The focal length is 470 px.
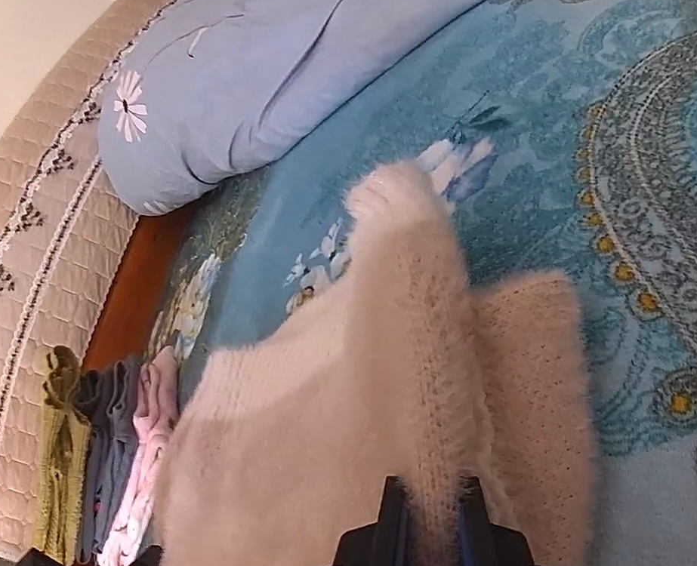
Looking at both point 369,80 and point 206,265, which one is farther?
point 206,265

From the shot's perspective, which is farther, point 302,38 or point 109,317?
point 109,317

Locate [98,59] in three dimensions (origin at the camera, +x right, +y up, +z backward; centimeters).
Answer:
(-74.8, 68.5, -112.0)

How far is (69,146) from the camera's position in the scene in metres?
1.021

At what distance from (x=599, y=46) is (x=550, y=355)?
0.657 feet

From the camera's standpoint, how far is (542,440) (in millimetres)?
137

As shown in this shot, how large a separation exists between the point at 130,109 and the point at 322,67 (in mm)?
535

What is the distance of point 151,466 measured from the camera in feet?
1.766

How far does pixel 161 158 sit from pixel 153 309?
0.375 metres

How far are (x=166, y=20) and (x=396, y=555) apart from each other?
104.4cm

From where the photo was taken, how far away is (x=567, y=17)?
0.264 meters

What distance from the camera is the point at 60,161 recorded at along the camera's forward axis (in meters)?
1.001

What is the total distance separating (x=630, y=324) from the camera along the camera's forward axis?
14.3cm

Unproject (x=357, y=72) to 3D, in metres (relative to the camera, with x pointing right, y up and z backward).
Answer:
(0.002, 0.251, -0.516)

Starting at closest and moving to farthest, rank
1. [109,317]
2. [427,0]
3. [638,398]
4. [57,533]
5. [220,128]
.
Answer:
1. [638,398]
2. [427,0]
3. [57,533]
4. [220,128]
5. [109,317]

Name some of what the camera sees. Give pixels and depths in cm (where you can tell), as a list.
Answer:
- rolled blue duvet [279,63]: 63.2 cm
- sweater [384,403]

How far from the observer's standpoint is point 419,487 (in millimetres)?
117

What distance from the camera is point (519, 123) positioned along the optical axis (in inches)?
9.95
